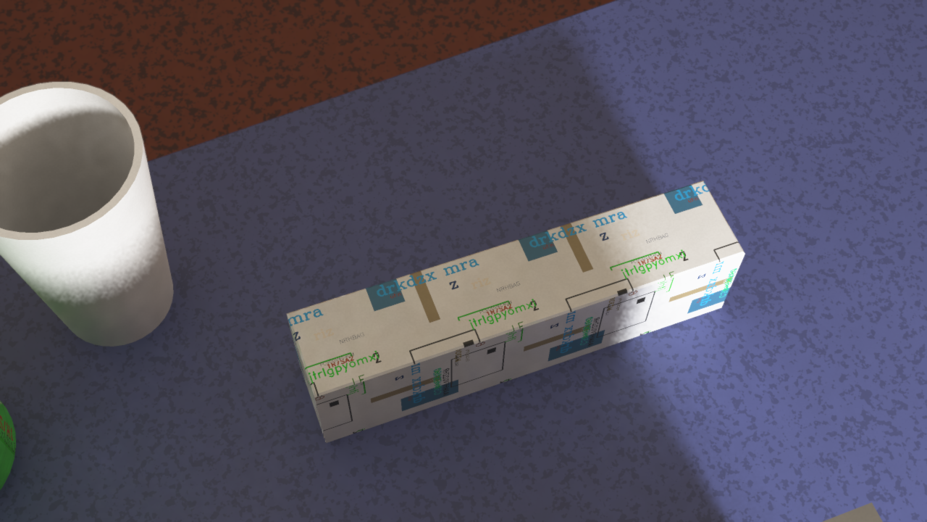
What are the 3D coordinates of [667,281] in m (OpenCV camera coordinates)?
(0.081, 0.008, 0.466)

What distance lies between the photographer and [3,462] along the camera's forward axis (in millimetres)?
459

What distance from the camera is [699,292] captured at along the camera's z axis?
48.8cm

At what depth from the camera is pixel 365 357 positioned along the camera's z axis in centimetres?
44.5

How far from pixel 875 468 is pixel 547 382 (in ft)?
0.45

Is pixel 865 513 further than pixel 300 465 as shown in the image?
No

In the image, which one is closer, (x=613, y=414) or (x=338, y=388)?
(x=338, y=388)

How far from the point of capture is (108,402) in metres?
0.49

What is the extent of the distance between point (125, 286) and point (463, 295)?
0.13 m

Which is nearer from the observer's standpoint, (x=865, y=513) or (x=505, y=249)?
(x=865, y=513)

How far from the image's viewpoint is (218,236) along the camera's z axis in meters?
0.53

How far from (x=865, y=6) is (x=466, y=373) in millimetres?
299

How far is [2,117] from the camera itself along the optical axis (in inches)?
17.17

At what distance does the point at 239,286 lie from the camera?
0.52 metres

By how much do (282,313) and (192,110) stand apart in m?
0.92

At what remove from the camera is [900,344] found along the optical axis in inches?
19.87

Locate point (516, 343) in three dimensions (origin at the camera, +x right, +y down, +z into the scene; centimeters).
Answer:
(2.1, 3.3, 46.4)

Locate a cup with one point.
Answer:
[66, 184]
